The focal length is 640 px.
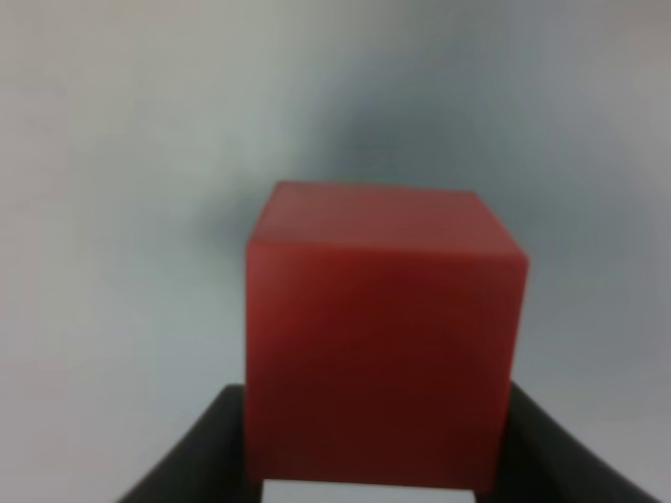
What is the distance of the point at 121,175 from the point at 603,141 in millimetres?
151

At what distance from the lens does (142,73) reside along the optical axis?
7.72 inches

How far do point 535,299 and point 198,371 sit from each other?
0.114m

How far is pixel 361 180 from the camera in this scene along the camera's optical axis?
0.663 feet

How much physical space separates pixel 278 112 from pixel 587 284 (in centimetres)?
11.3

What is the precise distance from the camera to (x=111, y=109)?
0.650ft

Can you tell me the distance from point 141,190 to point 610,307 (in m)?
0.156

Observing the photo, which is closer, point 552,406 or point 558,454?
point 558,454

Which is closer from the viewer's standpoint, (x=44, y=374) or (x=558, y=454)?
(x=558, y=454)

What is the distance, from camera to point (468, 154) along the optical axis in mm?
200

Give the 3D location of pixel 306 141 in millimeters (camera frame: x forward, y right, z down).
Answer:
(200, -10, -35)

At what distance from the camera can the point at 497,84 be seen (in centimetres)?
19.6

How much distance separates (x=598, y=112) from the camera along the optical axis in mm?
197

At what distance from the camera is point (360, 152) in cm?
20.0

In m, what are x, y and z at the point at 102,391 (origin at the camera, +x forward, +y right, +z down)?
(0.216, -0.079, 0.047)

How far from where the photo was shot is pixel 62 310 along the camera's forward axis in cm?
21.1

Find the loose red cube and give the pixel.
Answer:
(383,335)
